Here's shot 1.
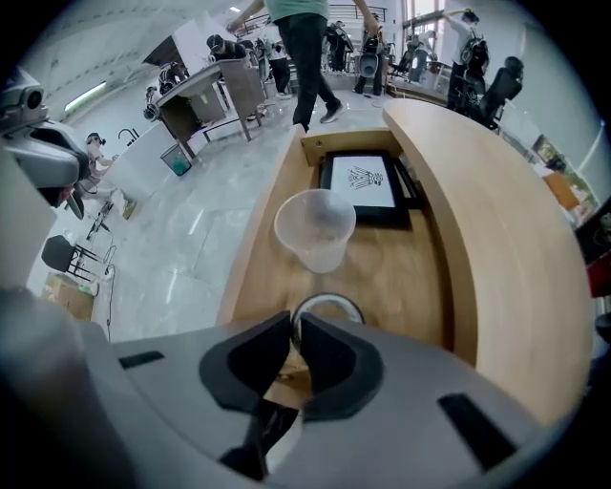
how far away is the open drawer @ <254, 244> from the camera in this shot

about 11.3cm

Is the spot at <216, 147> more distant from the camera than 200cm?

no

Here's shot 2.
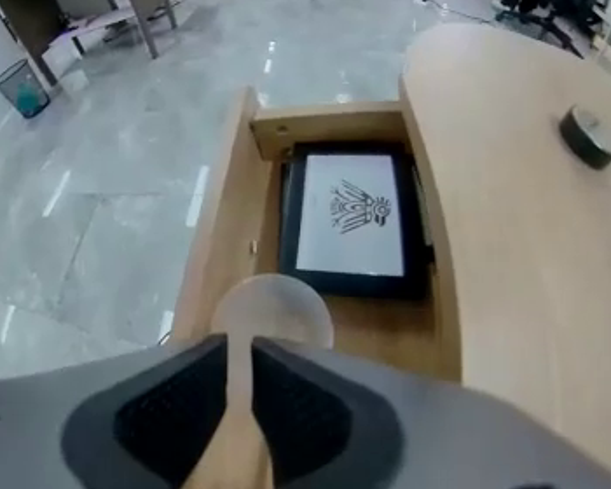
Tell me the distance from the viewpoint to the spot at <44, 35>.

about 73.7cm

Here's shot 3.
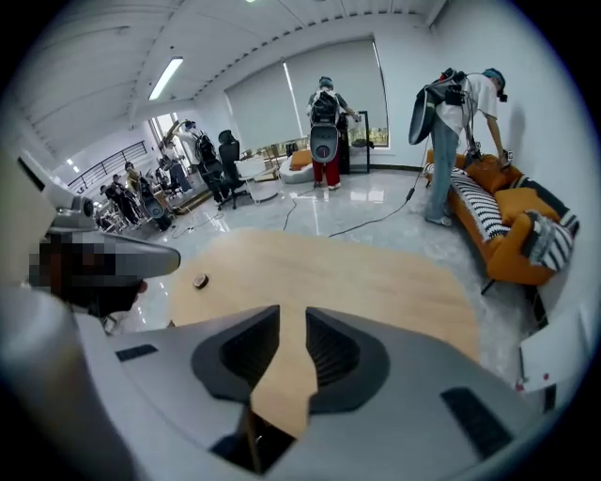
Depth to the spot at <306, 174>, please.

about 235.0cm

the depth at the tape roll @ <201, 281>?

about 42.4cm

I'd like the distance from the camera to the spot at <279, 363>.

about 22.8cm

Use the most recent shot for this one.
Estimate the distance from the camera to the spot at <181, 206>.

about 291.4cm

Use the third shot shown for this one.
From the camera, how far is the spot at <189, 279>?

about 46.8cm

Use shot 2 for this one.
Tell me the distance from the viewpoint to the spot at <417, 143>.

about 16.0cm

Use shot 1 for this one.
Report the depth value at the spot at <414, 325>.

about 11.0cm

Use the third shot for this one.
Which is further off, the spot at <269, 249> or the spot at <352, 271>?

the spot at <269, 249>

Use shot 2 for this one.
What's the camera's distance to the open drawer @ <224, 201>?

about 18.1cm

